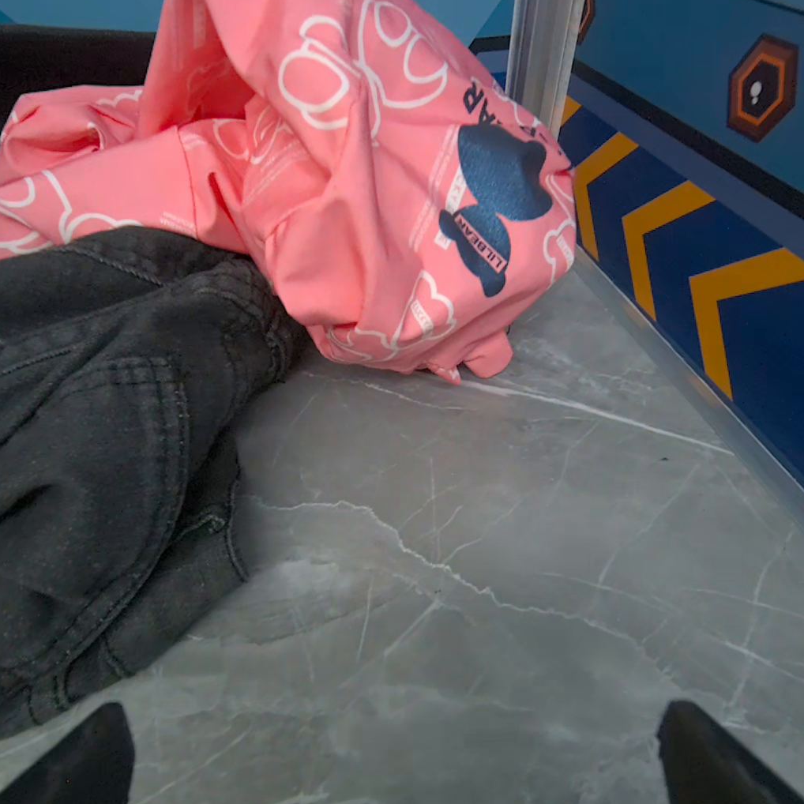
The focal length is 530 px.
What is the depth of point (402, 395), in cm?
28.5
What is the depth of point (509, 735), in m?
0.180
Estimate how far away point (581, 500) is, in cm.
24.1
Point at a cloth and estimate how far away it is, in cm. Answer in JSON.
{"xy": [315, 138], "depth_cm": 16.5}
